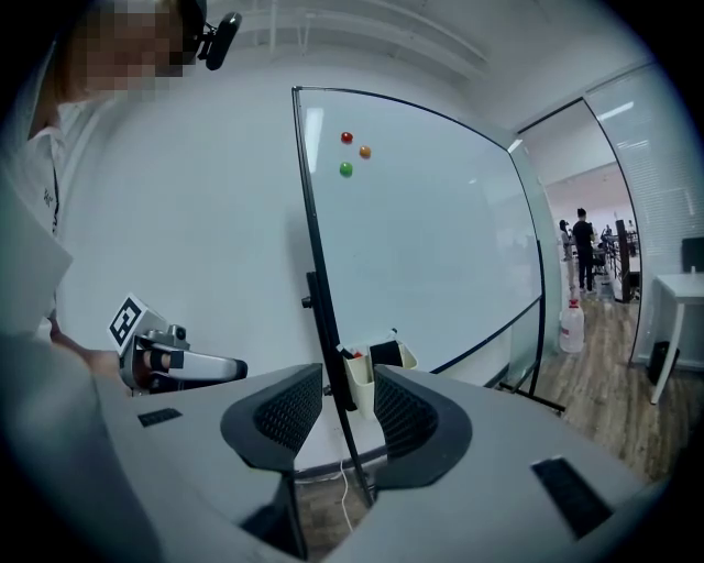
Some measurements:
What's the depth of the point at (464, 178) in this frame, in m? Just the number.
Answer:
0.462
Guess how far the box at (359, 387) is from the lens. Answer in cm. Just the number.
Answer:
24.1
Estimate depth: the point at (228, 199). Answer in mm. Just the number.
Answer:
595
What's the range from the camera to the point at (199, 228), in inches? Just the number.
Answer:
22.1
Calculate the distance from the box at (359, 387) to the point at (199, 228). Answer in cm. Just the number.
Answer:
85.3
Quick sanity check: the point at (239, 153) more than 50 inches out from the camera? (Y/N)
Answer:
N.
